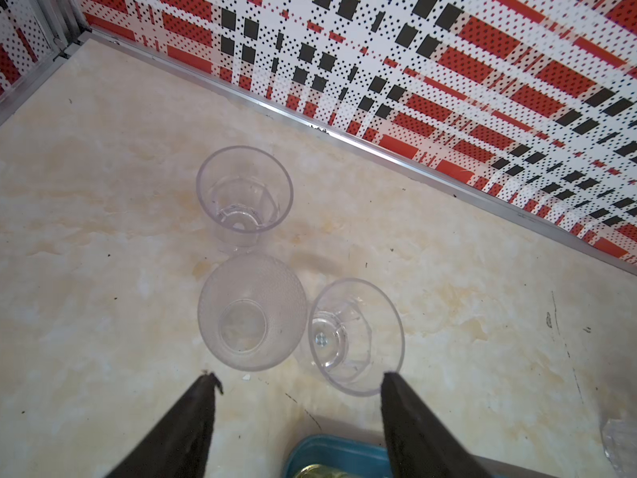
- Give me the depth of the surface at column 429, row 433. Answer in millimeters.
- The camera is 70 millimeters from the surface at column 429, row 433.
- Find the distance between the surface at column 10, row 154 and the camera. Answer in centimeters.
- Depth: 25.2 centimeters.
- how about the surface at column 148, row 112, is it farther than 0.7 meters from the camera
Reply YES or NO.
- NO
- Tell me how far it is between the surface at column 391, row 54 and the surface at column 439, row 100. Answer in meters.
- I get 0.099 meters.
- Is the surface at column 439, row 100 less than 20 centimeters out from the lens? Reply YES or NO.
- NO
